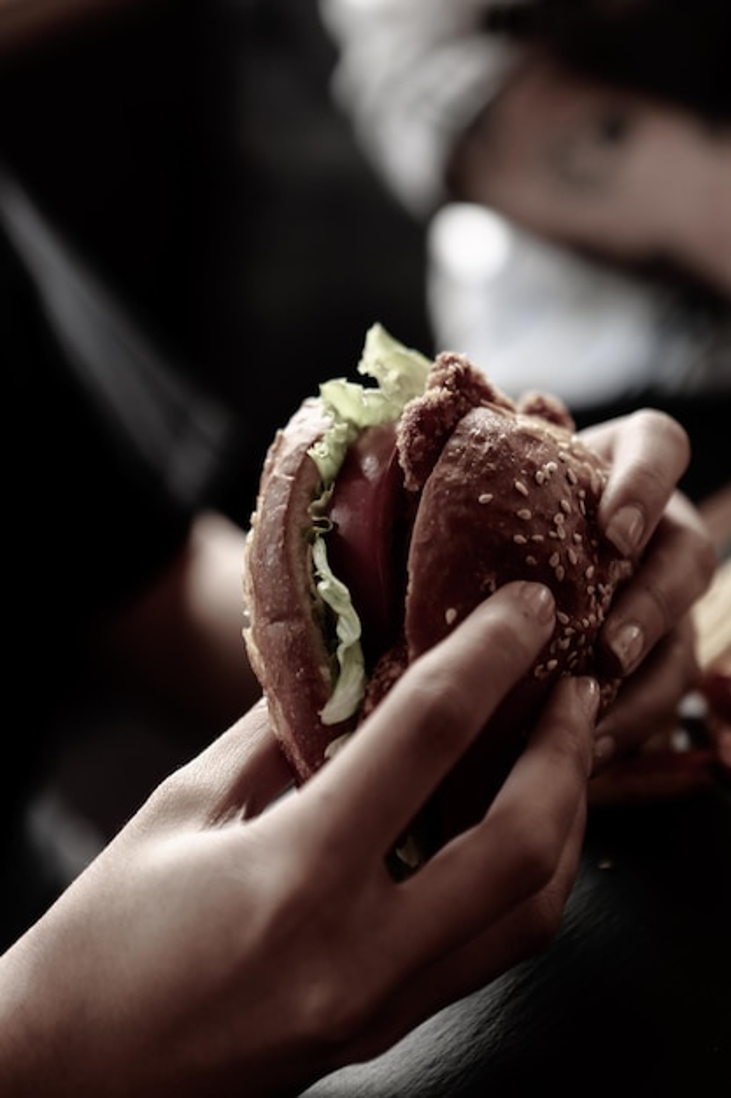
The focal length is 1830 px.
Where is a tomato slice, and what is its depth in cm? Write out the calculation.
Location: (372, 535)
Edges: (370, 427), (374, 660)
Apparent size = √((374 − 370)² + (660 − 427)²) = 233 px
True size ≈ 5.4 cm
Distance from the camera = focal length × true size ÷ apparent size = 1830 × 5.4 ÷ 233 = 42.4 cm
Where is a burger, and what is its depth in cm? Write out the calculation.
Location: (418, 556)
Edges: (402, 856), (470, 362)
Apparent size = √((470 − 402)² + (856 − 362)²) = 499 px
True size ≈ 11.5 cm
Distance from the camera = focal length × true size ÷ apparent size = 1830 × 11.5 ÷ 499 = 42.2 cm
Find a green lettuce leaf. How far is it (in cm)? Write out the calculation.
Location: (330, 458)
Edges: (326, 721), (376, 325)
Apparent size = √((376 − 326)² + (721 − 325)²) = 399 px
True size ≈ 9.6 cm
Distance from the camera = focal length × true size ÷ apparent size = 1830 × 9.6 ÷ 399 = 44.0 cm
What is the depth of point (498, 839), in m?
0.375
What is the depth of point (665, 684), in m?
0.500
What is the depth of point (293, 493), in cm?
42.5
